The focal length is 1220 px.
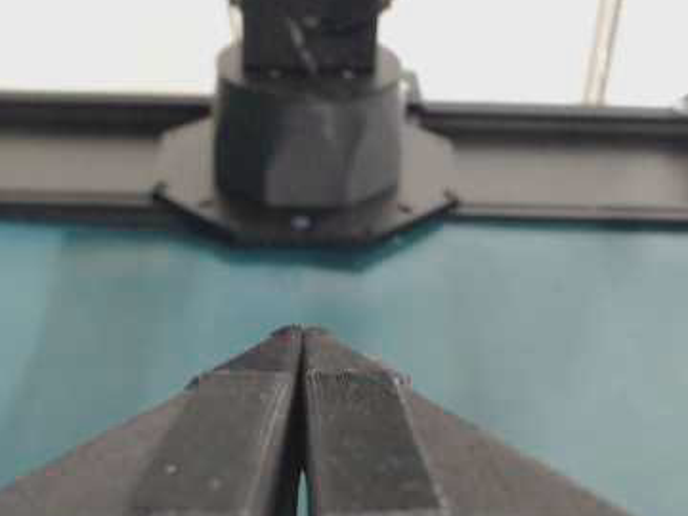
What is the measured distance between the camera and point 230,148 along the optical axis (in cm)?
74.8

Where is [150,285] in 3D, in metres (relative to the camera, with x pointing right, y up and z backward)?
(-0.112, -0.016, -0.700)

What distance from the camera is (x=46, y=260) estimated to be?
0.723 metres

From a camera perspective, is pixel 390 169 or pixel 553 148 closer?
pixel 390 169

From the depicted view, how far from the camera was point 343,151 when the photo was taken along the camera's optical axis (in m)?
0.731

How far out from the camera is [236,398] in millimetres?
138

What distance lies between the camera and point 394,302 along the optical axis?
0.691 meters

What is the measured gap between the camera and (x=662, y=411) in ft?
2.020

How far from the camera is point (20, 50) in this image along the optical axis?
49.33 inches

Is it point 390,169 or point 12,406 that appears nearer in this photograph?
point 12,406

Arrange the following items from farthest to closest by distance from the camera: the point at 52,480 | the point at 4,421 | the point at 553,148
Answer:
the point at 553,148, the point at 4,421, the point at 52,480

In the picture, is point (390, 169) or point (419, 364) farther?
point (390, 169)

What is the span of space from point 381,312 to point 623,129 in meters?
0.333

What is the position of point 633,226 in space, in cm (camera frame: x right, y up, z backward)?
(18.8, 2.0, -79.4)

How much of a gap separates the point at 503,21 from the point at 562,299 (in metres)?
0.624

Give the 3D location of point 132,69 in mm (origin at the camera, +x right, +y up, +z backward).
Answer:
(-218, 195, -1265)

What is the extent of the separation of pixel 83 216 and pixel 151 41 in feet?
1.718

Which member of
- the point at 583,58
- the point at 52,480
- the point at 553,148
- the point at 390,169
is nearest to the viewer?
the point at 52,480

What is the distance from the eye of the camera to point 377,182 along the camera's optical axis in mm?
765

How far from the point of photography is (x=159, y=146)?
2.782 feet

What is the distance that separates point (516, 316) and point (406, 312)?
0.207 feet

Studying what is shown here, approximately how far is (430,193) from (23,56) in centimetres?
63.1

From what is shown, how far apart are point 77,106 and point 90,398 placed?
358 mm
